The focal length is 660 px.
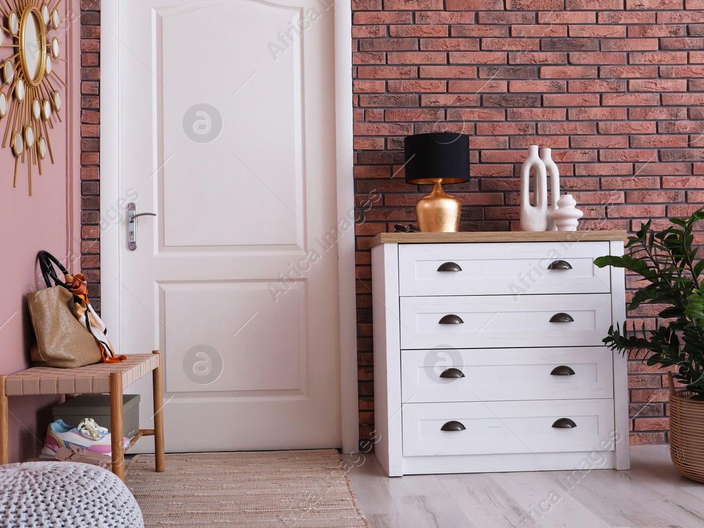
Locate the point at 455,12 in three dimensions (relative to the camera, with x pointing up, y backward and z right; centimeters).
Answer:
(111, -287, 46)

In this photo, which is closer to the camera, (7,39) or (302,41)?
(7,39)

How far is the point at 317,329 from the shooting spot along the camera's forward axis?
2.88m

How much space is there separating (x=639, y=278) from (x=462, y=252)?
94 cm

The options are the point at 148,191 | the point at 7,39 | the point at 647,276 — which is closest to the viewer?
the point at 7,39

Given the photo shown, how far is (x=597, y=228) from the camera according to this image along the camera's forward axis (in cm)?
293

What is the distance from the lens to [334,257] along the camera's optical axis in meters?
2.87

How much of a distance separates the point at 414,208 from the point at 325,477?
3.84 feet

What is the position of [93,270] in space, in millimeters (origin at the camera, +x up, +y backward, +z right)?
(-27, -2759, -1107)

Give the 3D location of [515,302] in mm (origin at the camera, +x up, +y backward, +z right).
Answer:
(-143, -2497, 611)

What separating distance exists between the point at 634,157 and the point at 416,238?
3.91 feet

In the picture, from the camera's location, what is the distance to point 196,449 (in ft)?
9.26

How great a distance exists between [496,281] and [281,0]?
5.12 feet

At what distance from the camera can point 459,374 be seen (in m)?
2.45

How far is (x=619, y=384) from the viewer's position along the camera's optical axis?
8.28ft

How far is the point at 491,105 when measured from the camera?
290 cm

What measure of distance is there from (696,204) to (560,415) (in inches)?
47.9

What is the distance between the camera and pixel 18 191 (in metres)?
2.10

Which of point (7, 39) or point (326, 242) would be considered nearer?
point (7, 39)

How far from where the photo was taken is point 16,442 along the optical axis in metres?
2.06

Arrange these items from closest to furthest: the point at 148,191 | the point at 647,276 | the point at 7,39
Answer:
the point at 7,39 < the point at 647,276 < the point at 148,191

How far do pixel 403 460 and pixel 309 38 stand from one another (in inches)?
72.0
